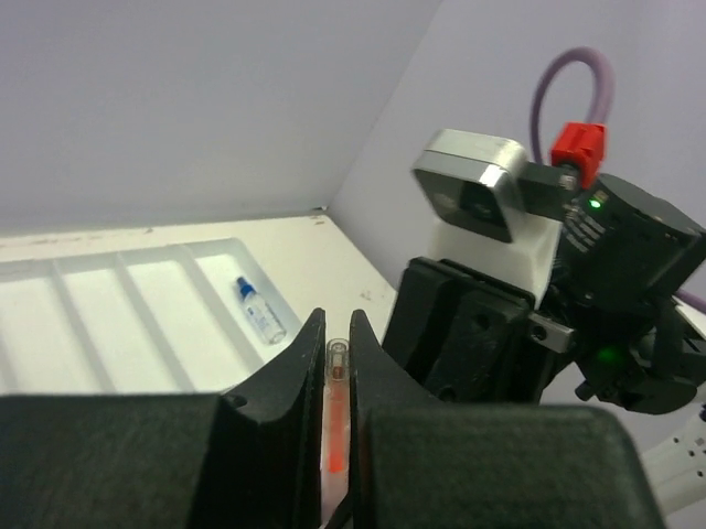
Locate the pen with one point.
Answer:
[333,423]

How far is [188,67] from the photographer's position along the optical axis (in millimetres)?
611

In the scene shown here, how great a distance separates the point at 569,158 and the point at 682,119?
665 mm

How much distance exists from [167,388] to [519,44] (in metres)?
0.810

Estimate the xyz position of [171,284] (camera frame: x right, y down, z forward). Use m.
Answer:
(-0.290, 0.026, 0.659)

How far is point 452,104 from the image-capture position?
87.5 centimetres

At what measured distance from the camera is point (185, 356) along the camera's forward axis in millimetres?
581

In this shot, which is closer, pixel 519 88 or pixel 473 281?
pixel 473 281

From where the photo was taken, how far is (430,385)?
173 millimetres

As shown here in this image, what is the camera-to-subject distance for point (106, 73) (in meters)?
0.546

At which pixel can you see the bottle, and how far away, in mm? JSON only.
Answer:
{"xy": [259, 310], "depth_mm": 689}

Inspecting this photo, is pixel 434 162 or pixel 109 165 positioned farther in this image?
pixel 109 165

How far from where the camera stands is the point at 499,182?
0.504 feet

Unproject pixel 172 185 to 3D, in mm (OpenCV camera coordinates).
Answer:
(-325, -143, 742)

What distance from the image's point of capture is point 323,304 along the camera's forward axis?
0.810 m

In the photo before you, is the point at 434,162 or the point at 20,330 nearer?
the point at 434,162

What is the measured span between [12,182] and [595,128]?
686 mm

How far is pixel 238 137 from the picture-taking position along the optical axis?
30.04 inches

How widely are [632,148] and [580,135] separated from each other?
2.156 ft
